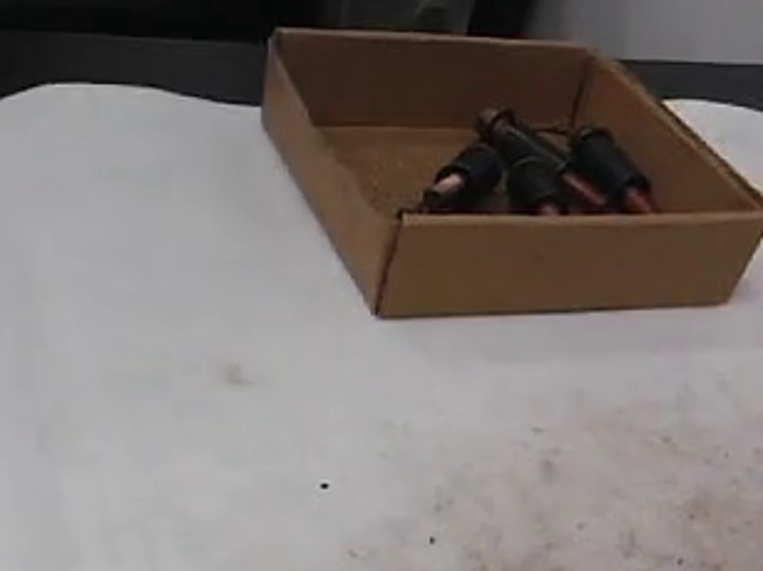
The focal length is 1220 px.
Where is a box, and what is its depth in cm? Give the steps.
Pixel: (565, 264)
Opposite edges: (291, 171), (755, 189)
Span in the image = √((755 − 291)² + (189 − 171)²) = 464 px
Real span ≈ 18.0 cm
Distance = focal length × real span ÷ span in the image = 1220 × 18.0 ÷ 464 = 47.3 cm
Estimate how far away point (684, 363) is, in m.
0.442
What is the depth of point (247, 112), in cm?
52.8
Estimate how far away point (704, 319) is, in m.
0.471
